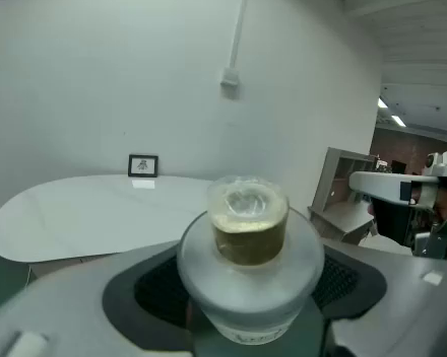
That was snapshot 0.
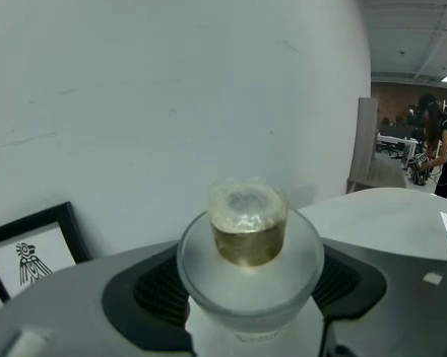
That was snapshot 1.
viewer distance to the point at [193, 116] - 19.1 cm
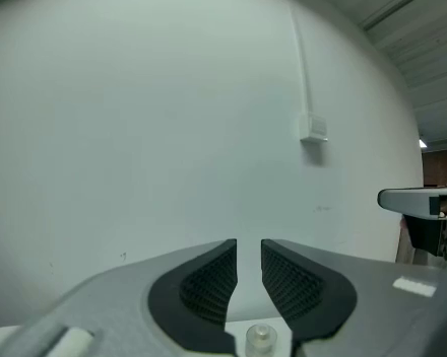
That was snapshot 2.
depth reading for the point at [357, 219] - 49.9 cm
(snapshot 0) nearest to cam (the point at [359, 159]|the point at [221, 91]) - the point at [221, 91]
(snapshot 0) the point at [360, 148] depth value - 136.7 cm
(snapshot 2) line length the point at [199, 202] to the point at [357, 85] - 96.8 cm
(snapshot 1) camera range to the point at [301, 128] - 34.7 cm
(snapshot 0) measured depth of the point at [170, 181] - 79.7 cm
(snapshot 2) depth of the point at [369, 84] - 58.3 cm
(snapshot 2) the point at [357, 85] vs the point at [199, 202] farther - the point at [357, 85]
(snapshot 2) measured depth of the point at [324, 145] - 46.2 cm
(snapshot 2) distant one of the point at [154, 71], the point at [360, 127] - the point at [360, 127]
